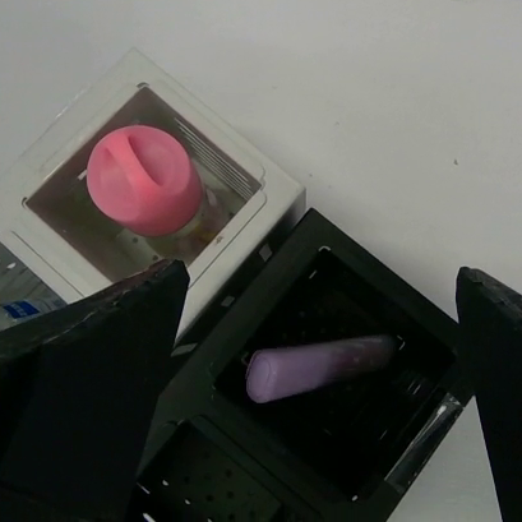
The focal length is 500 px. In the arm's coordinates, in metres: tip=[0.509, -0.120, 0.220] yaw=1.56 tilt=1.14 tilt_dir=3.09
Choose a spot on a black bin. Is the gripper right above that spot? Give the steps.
Black bin: pixel (275, 292)
Going straight down, the gripper lands at: (301, 312)
Error right in the image ≈ -0.014 m
Error up in the image ≈ 0.003 m
Image right, in the arm's axes = (cos(yaw), sin(yaw)) = (cos(1.56), sin(1.56)) = (0.011, 1.000)
Image up, in the arm's axes = (-sin(yaw), cos(yaw)) = (-1.000, 0.011)
Move = error right × image right + error up × image up = -0.014 × (0.011, 1.000) + 0.003 × (-1.000, 0.011) = (-0.003, -0.014) m
New position = tip + move = (0.509, -0.120) + (-0.003, -0.014) = (0.506, -0.134) m
Length of the move = √((-0.003)² + (-0.014)²) = 0.014 m
Lined up (within 0.02 m)? 0.014 < 0.02, so yes
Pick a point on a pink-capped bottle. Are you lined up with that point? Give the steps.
Pink-capped bottle: pixel (143, 178)
Going straight down, the gripper lands at: (301, 312)
Error right in the image ≈ -0.065 m
Error up in the image ≈ 0.042 m
Image right, in the arm's axes = (cos(yaw), sin(yaw)) = (cos(1.56), sin(1.56)) = (0.011, 1.000)
Image up, in the arm's axes = (-sin(yaw), cos(yaw)) = (-1.000, 0.011)
Move = error right × image right + error up × image up = -0.065 × (0.011, 1.000) + 0.042 × (-1.000, 0.011) = (-0.043, -0.065) m
New position = tip + move = (0.509, -0.120) + (-0.043, -0.065) = (0.466, -0.185) m
Length of the move = √((-0.043)² + (-0.065)²) = 0.078 m
Lined up (within 0.02 m)? 0.078 ≥ 0.02, so no
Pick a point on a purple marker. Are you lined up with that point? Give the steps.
Purple marker: pixel (319, 366)
Going straight down, the gripper lands at: (301, 312)
Error right in the image ≈ 0.008 m
Error up in the image ≈ -0.029 m
Image right, in the arm's axes = (cos(yaw), sin(yaw)) = (cos(1.56), sin(1.56)) = (0.011, 1.000)
Image up, in the arm's axes = (-sin(yaw), cos(yaw)) = (-1.000, 0.011)
Move = error right × image right + error up × image up = 0.008 × (0.011, 1.000) + (-0.029) × (-1.000, 0.011) = (0.029, 0.008) m
New position = tip + move = (0.509, -0.120) + (0.029, 0.008) = (0.538, -0.112) m
Length of the move = √(0.029² + 0.008²) = 0.030 m
Lined up (within 0.02 m)? 0.030 ≥ 0.02, so no
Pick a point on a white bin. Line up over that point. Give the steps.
White bin: pixel (217, 126)
Going straight down, the gripper lands at: (301, 312)
Error right in the image ≈ -0.043 m
Error up in the image ≈ 0.077 m
Image right, in the arm's axes = (cos(yaw), sin(yaw)) = (cos(1.56), sin(1.56)) = (0.011, 1.000)
Image up, in the arm's axes = (-sin(yaw), cos(yaw)) = (-1.000, 0.011)
Move = error right × image right + error up × image up = -0.043 × (0.011, 1.000) + 0.077 × (-1.000, 0.011) = (-0.077, -0.042) m
New position = tip + move = (0.509, -0.120) + (-0.077, -0.042) = (0.432, -0.162) m
Length of the move = √((-0.077)² + (-0.042)²) = 0.088 m
Lined up to begin with (within 0.02 m)? 0.088 ≥ 0.02, so no
